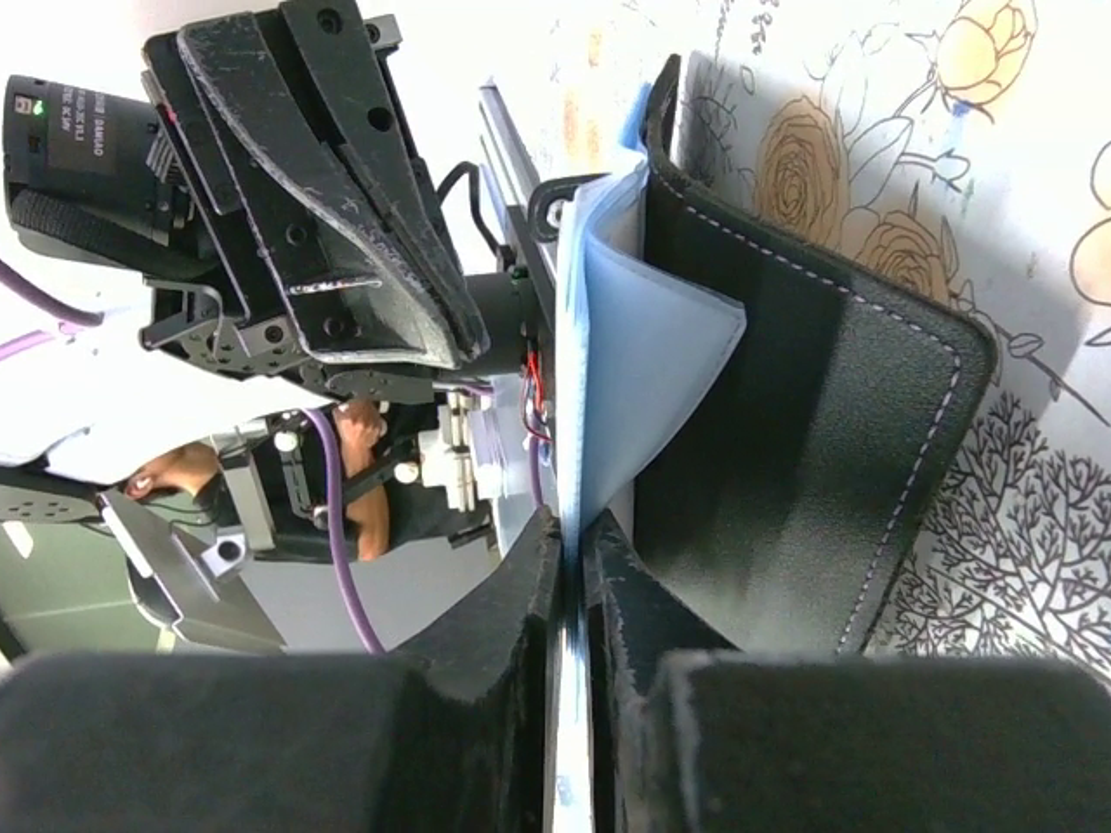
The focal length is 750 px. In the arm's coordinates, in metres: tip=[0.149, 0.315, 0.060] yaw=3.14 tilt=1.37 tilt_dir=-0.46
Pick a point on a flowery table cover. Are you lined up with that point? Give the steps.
Flowery table cover: at (1028, 148)
Where the gripper would land if lowered straight down: (710, 500)
Error right in the image ≈ 0.034 m
Error up in the image ≈ 0.070 m
Image right, in the arm's axes = (cos(yaw), sin(yaw)) = (cos(3.14), sin(3.14)) = (-1.000, 0.002)
Image up, in the arm's axes = (-sin(yaw), cos(yaw)) = (-0.002, -1.000)
Move = error right * image right + error up * image up = 0.034 * (-1.000, 0.002) + 0.070 * (-0.002, -1.000) = (-0.034, -0.070) m
New position = tip + move = (0.149, 0.315) + (-0.034, -0.070) = (0.115, 0.245) m
Distance to move = sqrt((-0.034)^2 + (-0.070)^2) = 0.078 m
Lined up (within 0.02 m)? 0.078 >= 0.02, so no
